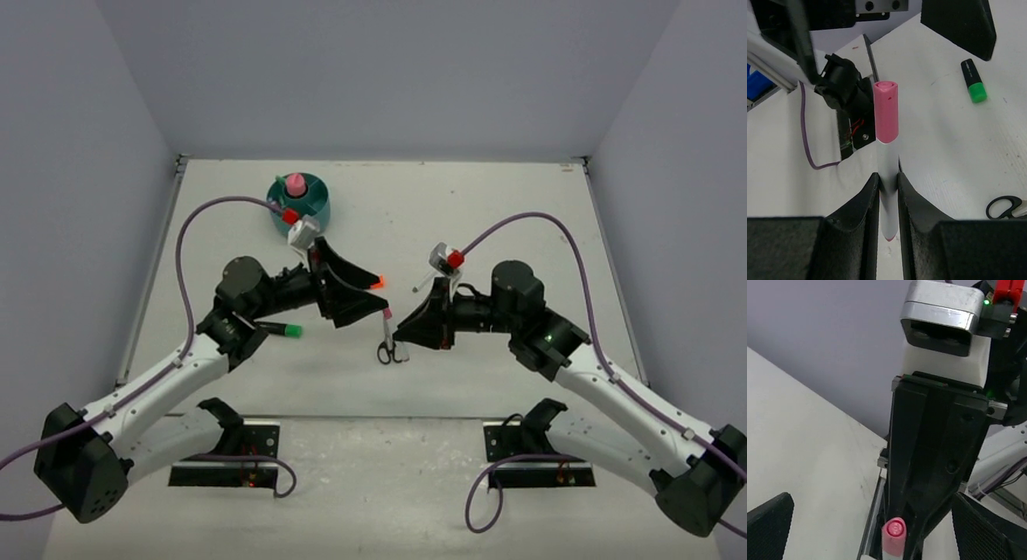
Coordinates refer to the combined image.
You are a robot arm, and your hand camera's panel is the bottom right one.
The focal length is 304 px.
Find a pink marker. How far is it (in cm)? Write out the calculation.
Position in the image: (893, 551)
Opposite edges: (882, 551), (904, 551)
Size in pixels = 904 - 882 = 22 px
Real size: about 1.3 cm
Depth = focal length * real size / size in pixels = 304 * 1.3 / 22 = 18.0 cm
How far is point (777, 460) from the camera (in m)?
0.532
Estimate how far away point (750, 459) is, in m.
0.498
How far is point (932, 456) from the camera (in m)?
0.205
